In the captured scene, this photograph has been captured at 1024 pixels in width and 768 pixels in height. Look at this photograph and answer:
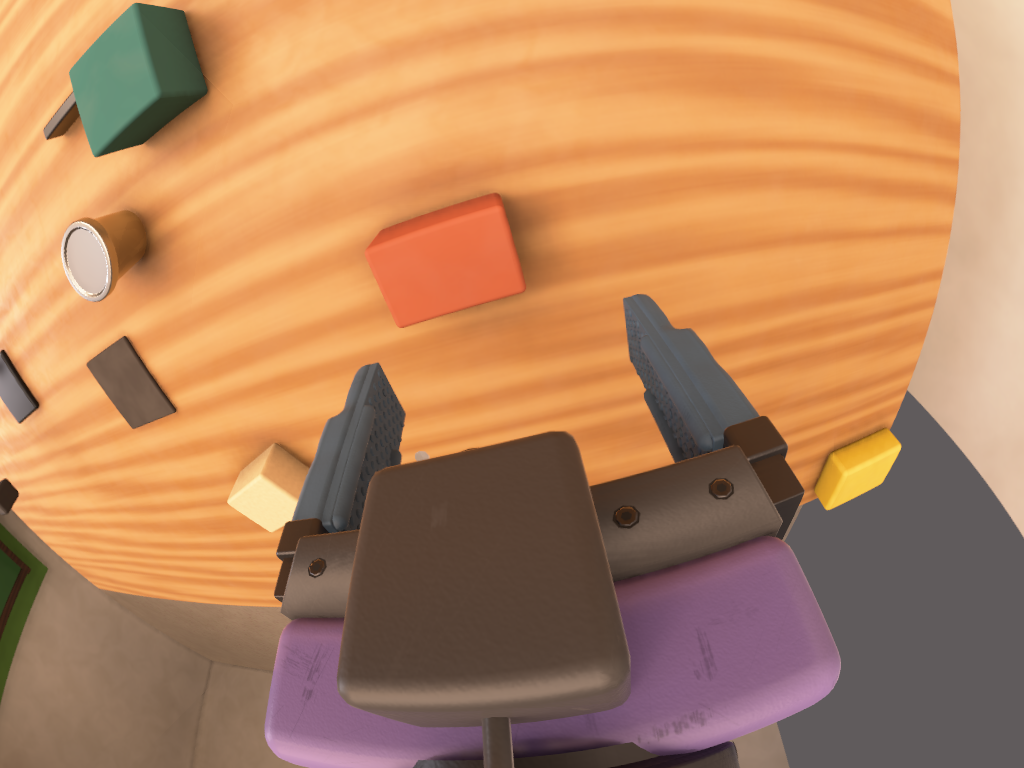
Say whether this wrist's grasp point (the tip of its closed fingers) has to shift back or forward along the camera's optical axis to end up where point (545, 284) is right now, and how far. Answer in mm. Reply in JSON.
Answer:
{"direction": "forward", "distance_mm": 150}

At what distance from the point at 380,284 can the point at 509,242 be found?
85mm

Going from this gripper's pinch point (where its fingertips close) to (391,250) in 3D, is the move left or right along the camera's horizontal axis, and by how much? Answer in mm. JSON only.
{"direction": "left", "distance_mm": 71}

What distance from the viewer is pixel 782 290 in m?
0.32

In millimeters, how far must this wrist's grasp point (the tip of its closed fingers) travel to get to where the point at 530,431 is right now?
248

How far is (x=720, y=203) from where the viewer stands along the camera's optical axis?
0.27 meters

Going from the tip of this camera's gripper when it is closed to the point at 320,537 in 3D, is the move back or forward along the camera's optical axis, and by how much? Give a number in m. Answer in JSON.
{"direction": "back", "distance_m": 0.080}

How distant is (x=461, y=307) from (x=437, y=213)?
0.07 metres

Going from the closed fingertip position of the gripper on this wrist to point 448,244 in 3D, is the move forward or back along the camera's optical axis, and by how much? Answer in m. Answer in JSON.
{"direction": "forward", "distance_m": 0.076}

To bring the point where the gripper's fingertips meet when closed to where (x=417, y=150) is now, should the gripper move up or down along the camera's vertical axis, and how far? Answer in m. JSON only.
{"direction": "up", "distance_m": 0.146}

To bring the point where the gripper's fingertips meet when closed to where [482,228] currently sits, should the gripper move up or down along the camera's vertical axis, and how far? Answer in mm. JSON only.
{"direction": "up", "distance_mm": 82}

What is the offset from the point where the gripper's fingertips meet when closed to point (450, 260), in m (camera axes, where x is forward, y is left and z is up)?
(0.083, 0.035, 0.065)

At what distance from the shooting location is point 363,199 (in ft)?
0.84

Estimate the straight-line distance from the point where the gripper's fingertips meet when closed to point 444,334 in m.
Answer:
0.18

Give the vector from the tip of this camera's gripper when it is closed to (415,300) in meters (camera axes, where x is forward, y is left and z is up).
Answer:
(0.096, 0.059, 0.044)

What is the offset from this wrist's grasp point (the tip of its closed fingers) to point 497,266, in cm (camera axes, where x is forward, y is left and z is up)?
(8.7, 0.7, 6.2)

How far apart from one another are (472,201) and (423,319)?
0.09 metres

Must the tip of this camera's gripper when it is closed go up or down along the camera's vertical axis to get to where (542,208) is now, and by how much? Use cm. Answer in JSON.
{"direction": "up", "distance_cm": 11.4}

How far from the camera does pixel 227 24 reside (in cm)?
15.8

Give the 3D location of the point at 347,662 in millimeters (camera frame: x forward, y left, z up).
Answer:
(35, 18, -30)
